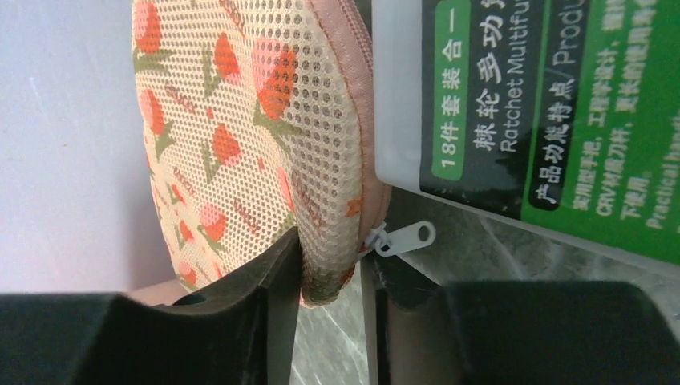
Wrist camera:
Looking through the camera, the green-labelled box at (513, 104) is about 5.5 cm away.
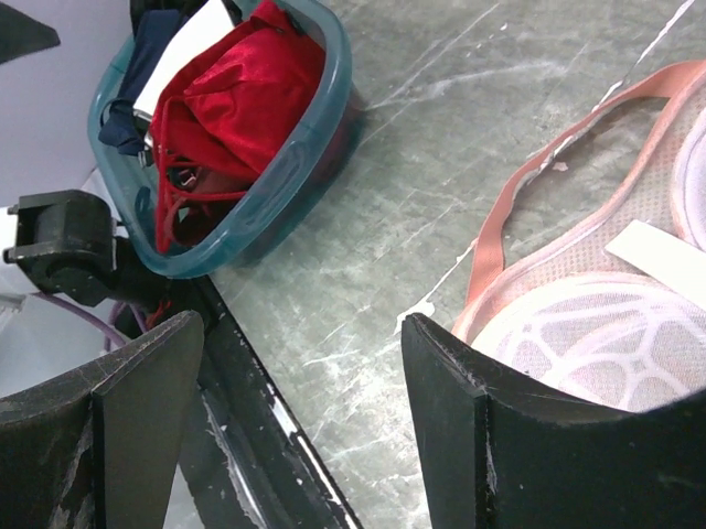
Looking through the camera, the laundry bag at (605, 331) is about 26.0 cm away.
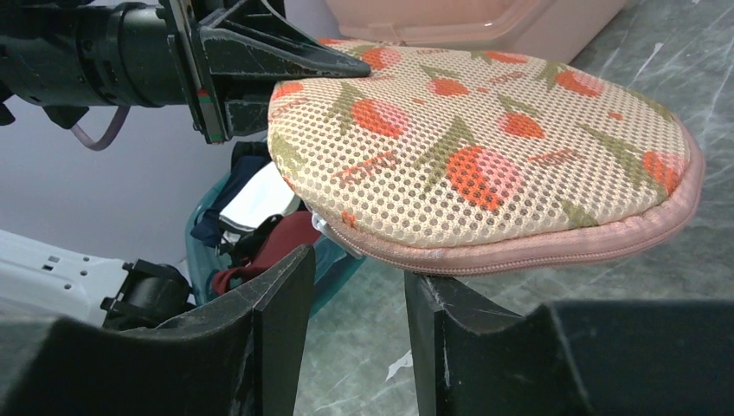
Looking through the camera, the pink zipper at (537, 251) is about 10.5 cm away.
